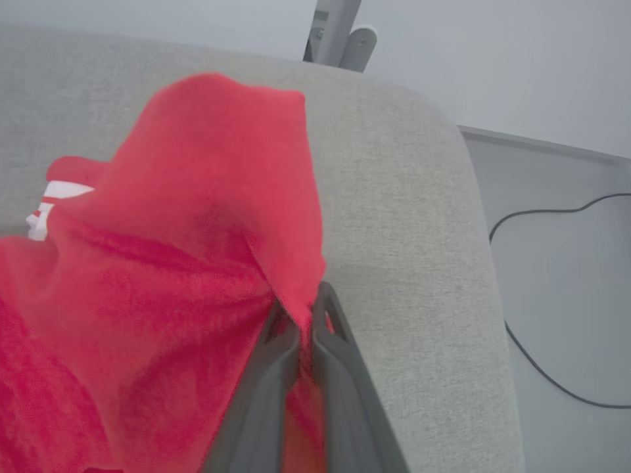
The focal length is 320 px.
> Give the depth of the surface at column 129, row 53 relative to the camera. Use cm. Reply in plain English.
It's roughly 26.0 cm from the lens.
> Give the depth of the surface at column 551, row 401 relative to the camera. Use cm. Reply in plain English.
It's roughly 61.6 cm from the lens.
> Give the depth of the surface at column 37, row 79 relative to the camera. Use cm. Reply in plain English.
It's roughly 23.9 cm from the lens.
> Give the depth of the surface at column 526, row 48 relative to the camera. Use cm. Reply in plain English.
It's roughly 58.8 cm from the lens.
